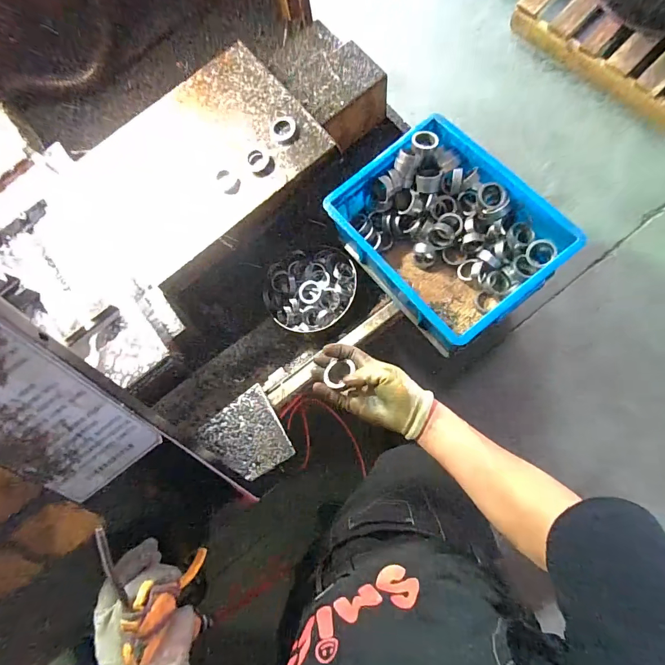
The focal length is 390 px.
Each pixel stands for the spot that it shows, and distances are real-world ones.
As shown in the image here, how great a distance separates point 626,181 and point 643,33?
497mm

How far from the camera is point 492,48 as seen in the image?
156.0 cm

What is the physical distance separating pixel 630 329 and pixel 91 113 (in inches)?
74.09

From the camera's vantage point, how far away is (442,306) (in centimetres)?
70.9

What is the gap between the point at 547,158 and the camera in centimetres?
158.9

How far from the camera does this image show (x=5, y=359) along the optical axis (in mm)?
260

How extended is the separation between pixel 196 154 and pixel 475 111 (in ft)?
4.28

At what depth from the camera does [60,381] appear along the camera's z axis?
0.28 metres

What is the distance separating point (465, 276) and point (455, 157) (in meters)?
0.21

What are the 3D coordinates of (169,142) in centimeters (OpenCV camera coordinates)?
(-30.9, -36.0, 73.5)

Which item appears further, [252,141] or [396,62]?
[396,62]

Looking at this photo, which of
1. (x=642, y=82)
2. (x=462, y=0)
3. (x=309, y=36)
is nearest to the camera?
(x=309, y=36)

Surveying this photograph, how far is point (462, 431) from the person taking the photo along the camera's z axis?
450 mm

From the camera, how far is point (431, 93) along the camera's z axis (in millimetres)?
1579

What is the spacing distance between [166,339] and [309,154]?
40.6 cm

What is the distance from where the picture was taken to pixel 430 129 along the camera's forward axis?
68.3 centimetres

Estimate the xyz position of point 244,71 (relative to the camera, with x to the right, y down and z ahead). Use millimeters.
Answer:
(-167, -498, 739)

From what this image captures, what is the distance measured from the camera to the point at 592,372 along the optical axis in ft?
4.72

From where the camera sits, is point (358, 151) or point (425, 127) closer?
point (425, 127)

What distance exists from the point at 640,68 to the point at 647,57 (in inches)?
1.41

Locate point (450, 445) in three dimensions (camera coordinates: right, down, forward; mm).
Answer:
(136, 130, 446)

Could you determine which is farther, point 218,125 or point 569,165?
point 569,165

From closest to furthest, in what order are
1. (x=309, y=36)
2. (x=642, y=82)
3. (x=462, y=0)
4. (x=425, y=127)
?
(x=425, y=127) → (x=309, y=36) → (x=642, y=82) → (x=462, y=0)
